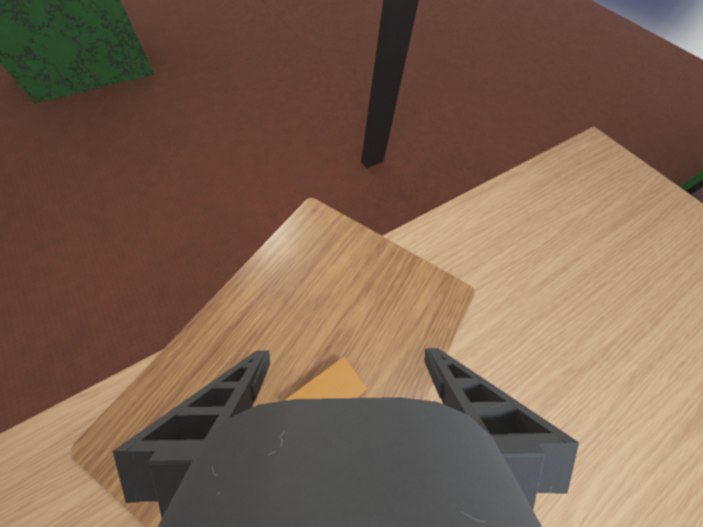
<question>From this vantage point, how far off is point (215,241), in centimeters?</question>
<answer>Point (215,241) sits about 159 centimetres away.</answer>
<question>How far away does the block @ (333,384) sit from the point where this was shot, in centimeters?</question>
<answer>It's about 41 centimetres away.</answer>
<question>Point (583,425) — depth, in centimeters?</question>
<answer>It's about 43 centimetres away.</answer>
